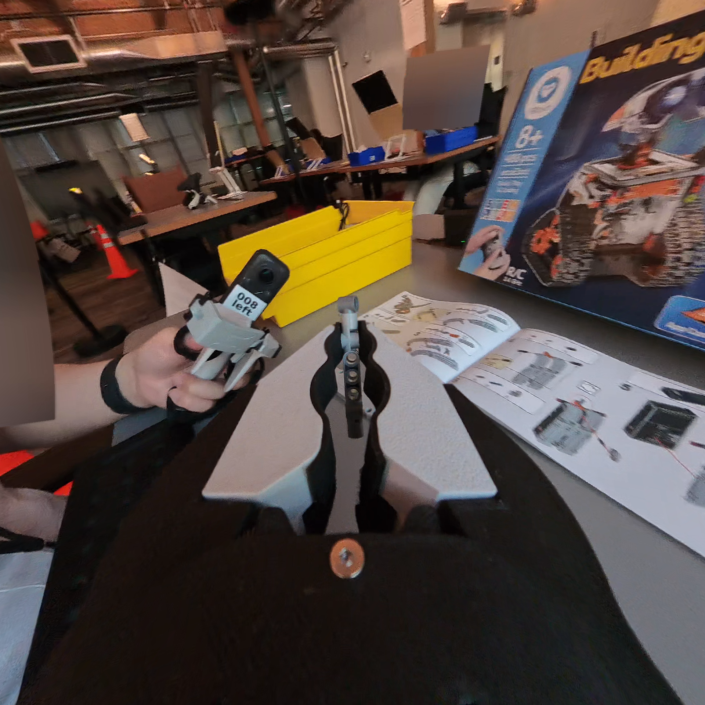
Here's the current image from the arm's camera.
Not the pixel distance, the real one: how far is the slim dark grey building beam seen at x=353, y=397 from the spot at x=50, y=455? (Unit: meters)

Close to 0.582 m.

Range to the slim dark grey building beam seen at x=353, y=397? (Unit: meters)

Maybe 0.132 m.

Who's farther from the camera here, the spot at x=172, y=465 or the spot at x=531, y=222?

Probably the spot at x=531, y=222.

Find which of the spot at x=530, y=346 and the spot at x=372, y=88 lies farther from the camera.

The farther one is the spot at x=372, y=88.

Please report the distance between the lens and the spot at x=387, y=388. (Unit: meters)

0.094 m from the camera.

